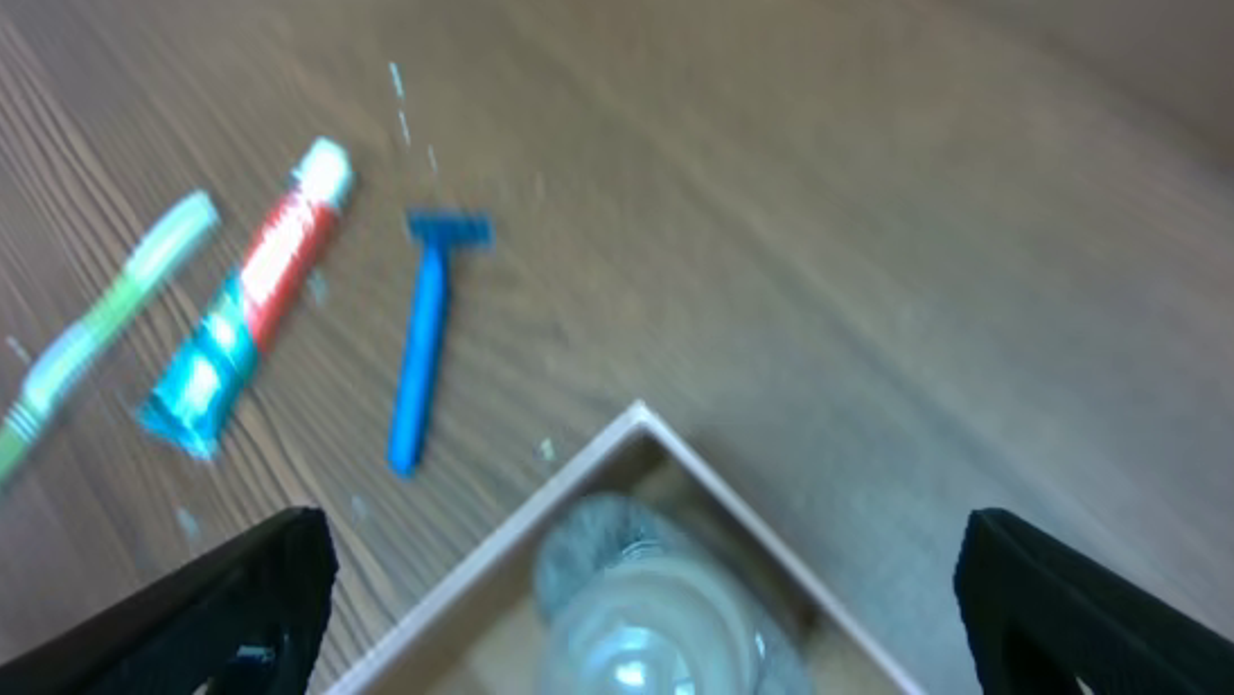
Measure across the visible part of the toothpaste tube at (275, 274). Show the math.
True span ~ 14.6 cm
Opposite edges: (171, 441), (347, 160)
Span in the image = sqrt((347 - 171)**2 + (441 - 160)**2) = 332 px
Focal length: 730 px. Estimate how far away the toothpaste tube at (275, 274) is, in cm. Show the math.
Distance = focal length * true span / span in the image = 730 * 14.6 / 332 = 32.1 cm
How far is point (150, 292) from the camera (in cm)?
35.1
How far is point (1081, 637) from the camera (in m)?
0.069
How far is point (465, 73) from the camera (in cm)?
37.2
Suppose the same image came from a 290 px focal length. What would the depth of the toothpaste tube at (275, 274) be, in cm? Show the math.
Distance = focal length * true span / span in the image = 290 * 14.6 / 332 = 12.8 cm
